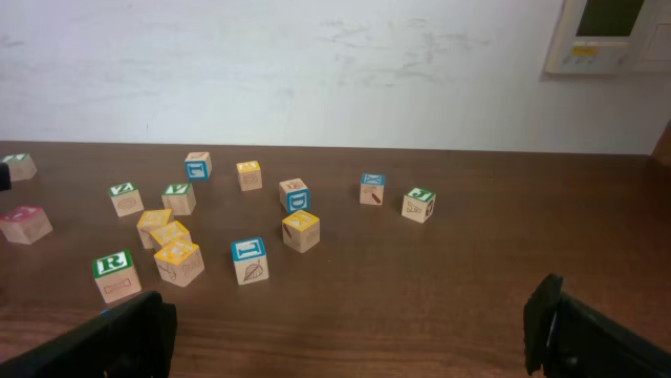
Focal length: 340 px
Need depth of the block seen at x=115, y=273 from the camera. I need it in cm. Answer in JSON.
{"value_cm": 30.3}

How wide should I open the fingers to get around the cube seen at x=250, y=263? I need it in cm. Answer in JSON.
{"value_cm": 3.0}

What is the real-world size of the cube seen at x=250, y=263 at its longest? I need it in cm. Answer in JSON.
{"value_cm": 4.2}

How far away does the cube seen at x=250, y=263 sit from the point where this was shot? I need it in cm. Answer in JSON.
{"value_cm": 32.3}

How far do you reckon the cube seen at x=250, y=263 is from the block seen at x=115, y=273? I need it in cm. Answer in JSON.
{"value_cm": 11.8}

